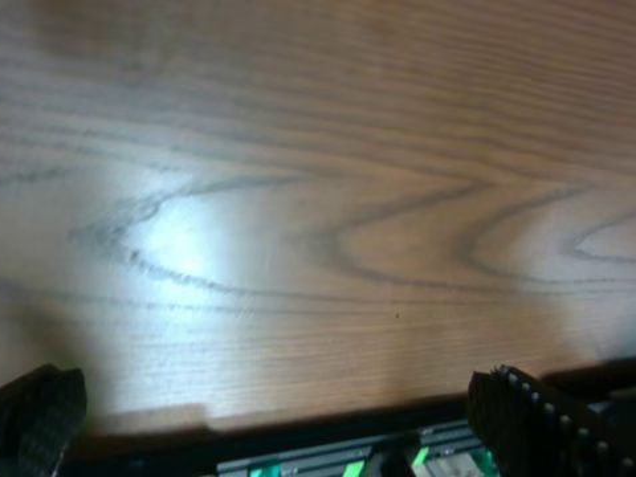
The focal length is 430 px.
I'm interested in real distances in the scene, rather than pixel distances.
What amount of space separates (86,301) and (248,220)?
0.089 metres

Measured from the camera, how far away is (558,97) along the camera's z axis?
9.35 inches

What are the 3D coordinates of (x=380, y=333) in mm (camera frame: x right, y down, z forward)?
(42, 64, 296)

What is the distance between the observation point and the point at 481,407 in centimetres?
9.2

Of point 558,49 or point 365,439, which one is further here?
point 365,439

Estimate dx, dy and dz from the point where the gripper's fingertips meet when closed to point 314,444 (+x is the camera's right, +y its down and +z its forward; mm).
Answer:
(7, 117, 220)

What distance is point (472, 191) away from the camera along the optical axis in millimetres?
253

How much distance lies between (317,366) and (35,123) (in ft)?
0.715

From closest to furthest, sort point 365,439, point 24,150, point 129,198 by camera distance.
point 24,150, point 129,198, point 365,439

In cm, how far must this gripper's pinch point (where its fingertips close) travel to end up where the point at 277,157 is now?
12.6

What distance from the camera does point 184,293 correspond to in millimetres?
221

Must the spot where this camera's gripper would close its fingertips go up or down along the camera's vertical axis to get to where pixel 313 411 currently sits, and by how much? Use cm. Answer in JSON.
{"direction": "down", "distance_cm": 9.5}

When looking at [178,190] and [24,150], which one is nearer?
[24,150]

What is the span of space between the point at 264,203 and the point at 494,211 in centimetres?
14.5

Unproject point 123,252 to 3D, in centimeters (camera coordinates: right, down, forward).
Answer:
(-9.2, 0.7, 19.5)

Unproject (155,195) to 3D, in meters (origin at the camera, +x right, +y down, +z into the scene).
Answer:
(-0.072, -0.019, 0.186)

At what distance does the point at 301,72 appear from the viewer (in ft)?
0.592

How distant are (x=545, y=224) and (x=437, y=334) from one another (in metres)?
0.103

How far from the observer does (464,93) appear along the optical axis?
0.215m

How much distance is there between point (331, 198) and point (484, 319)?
0.179 meters

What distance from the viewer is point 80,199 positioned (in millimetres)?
175

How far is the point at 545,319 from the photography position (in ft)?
1.186

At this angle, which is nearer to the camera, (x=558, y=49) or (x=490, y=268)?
(x=558, y=49)

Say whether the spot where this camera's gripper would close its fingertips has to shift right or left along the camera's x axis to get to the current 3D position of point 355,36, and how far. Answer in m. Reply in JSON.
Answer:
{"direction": "right", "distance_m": 0.025}

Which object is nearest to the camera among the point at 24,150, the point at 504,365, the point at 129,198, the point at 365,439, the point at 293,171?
the point at 24,150

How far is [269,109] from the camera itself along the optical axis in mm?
184

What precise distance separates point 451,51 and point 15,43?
0.176m
